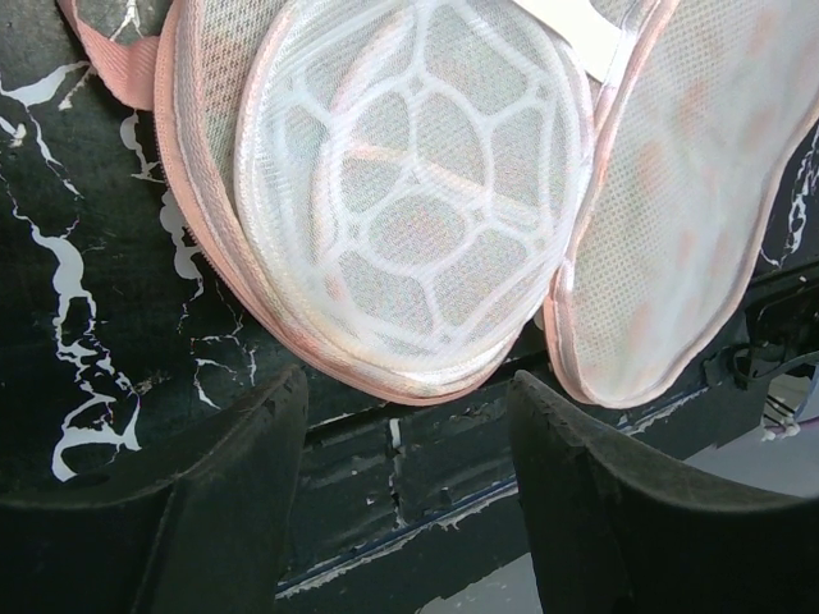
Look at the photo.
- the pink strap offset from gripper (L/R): 7.6 centimeters left
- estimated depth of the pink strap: 14.9 centimeters
